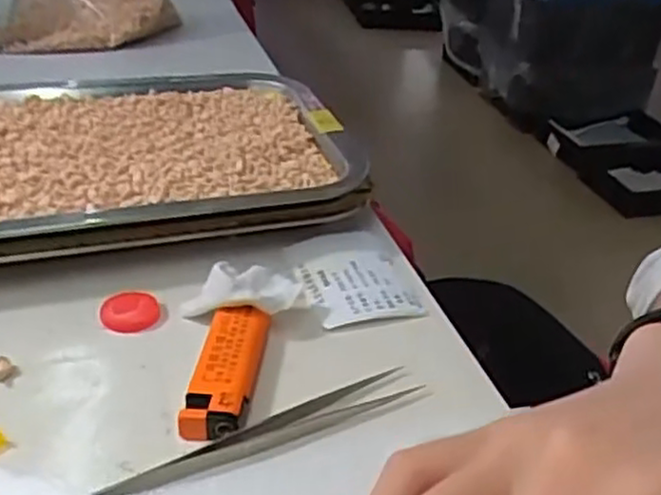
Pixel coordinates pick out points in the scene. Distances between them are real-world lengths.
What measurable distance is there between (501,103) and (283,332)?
2.623 metres

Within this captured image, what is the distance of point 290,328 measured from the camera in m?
0.340

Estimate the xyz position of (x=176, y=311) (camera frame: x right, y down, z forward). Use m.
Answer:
(-0.071, 0.030, 0.347)

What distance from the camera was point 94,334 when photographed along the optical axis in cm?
33.4

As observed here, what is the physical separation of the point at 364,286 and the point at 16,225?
0.533 feet

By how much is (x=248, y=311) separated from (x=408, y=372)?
3.01 inches

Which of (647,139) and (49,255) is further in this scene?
(647,139)

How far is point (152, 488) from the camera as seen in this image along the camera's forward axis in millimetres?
257

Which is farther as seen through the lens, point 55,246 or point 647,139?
point 647,139

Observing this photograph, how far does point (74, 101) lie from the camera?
0.481m

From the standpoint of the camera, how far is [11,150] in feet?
1.393

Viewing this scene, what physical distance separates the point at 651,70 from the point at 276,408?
274.4cm

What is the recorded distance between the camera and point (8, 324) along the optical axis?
335 mm

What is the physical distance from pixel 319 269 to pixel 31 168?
0.163 meters

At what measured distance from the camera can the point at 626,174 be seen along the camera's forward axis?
2.111 meters

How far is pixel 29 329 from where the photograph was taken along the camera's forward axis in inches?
13.12

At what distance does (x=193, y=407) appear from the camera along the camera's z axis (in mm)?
283

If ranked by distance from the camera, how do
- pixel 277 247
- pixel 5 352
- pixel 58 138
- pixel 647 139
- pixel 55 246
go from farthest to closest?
pixel 647 139, pixel 58 138, pixel 277 247, pixel 55 246, pixel 5 352

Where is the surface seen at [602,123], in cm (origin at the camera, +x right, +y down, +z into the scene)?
(94.0, -43.0, 242.8)

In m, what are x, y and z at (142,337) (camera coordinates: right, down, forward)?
(-0.083, 0.041, 0.336)

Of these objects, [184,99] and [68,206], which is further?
[184,99]

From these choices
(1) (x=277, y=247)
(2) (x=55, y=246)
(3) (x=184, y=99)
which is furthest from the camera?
(3) (x=184, y=99)

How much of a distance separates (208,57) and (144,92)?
0.218 m
